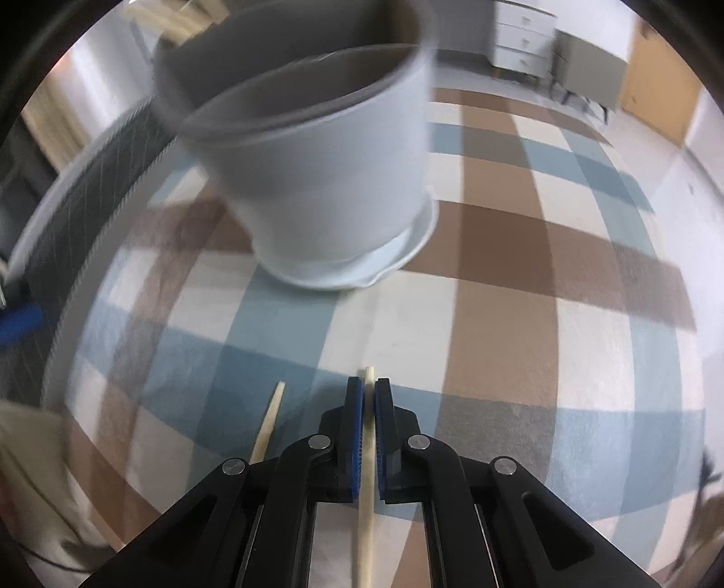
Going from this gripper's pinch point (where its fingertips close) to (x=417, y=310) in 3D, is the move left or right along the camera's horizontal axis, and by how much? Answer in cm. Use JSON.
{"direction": "right", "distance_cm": 2.4}

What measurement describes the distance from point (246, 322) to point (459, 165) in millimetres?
194

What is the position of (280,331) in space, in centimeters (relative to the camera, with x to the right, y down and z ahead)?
(-4.9, 0.9, 15.0)

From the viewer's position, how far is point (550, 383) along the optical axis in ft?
0.387

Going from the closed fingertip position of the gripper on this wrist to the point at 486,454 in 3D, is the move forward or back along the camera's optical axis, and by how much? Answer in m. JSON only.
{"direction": "back", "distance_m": 0.020}

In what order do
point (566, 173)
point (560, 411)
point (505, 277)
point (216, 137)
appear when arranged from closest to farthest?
point (216, 137) → point (560, 411) → point (505, 277) → point (566, 173)

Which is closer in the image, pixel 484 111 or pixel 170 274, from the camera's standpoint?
pixel 170 274

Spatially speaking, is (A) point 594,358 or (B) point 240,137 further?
(A) point 594,358

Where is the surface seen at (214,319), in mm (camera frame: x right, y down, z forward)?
(-99, 3, 159)

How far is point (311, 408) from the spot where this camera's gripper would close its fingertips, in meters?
0.031

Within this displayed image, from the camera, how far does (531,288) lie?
0.141 metres

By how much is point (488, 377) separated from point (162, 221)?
0.319 meters

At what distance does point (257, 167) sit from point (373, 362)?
0.101 m

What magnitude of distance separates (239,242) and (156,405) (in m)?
0.131

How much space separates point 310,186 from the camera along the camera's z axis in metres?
0.089

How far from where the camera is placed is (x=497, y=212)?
16.7 cm

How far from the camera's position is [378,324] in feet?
0.472

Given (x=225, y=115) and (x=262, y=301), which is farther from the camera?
(x=262, y=301)

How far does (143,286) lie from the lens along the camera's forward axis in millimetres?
186

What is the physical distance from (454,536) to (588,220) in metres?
0.225

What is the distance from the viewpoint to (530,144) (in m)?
0.202

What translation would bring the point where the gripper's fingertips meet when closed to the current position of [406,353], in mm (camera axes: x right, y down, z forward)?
(17, -17, 6)

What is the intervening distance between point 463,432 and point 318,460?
74 millimetres

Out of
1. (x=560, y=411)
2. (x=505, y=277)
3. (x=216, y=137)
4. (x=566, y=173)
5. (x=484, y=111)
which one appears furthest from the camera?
(x=484, y=111)

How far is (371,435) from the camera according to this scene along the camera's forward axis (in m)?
0.118

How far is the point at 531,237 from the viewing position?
0.156 meters

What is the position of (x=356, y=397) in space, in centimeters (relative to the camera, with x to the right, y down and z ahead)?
(-0.5, 3.2, 10.2)
